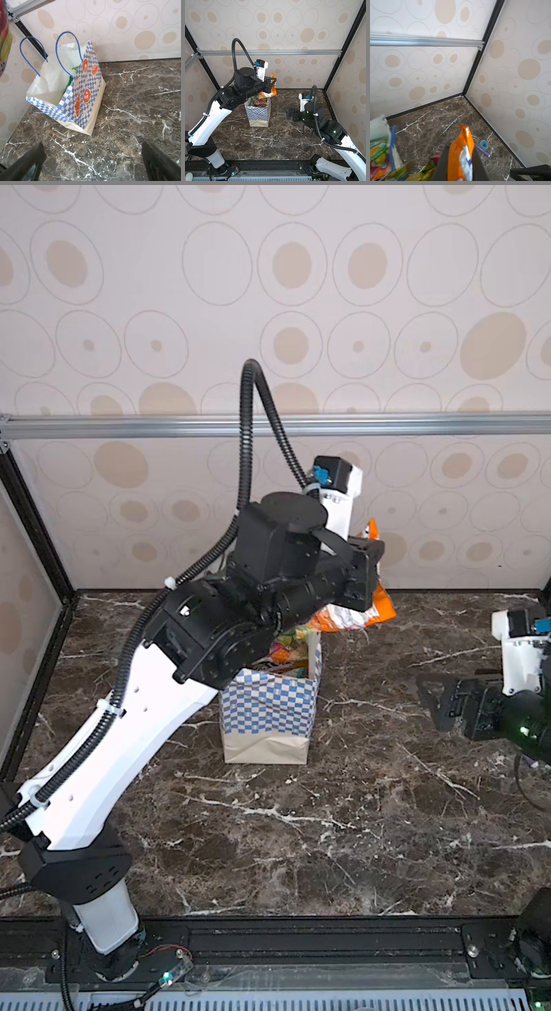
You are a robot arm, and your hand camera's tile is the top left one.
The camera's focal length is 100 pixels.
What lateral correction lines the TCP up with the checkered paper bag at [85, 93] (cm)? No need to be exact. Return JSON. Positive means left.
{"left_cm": 3}

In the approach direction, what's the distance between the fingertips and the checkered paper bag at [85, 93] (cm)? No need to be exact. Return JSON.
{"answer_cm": 28}

